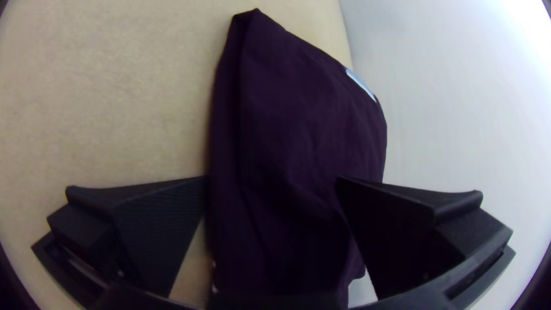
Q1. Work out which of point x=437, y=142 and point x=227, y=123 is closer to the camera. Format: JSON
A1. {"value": "point x=227, y=123"}

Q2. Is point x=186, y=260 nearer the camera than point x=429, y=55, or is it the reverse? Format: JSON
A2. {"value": "point x=186, y=260"}

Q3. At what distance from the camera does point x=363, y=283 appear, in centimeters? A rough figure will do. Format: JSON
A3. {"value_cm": 40}

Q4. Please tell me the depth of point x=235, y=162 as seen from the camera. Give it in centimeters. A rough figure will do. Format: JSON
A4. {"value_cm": 10}

